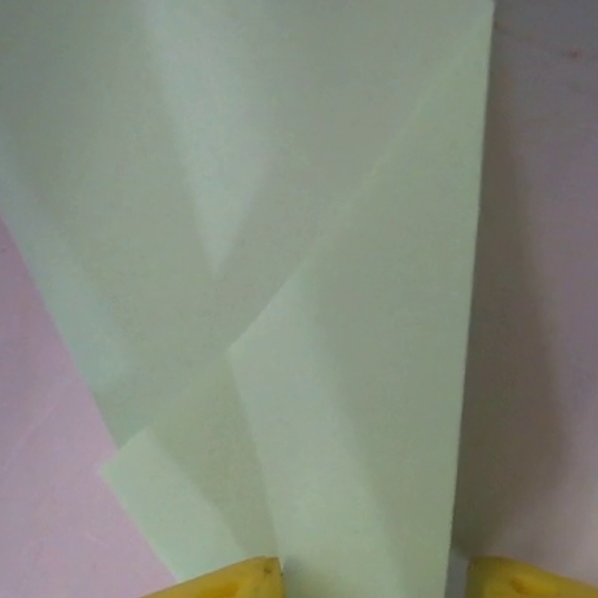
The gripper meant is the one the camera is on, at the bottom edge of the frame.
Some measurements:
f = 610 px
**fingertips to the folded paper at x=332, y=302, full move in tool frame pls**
left: 7mm, up: 35mm and forward: 32mm

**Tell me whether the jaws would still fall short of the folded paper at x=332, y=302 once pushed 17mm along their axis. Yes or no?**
yes

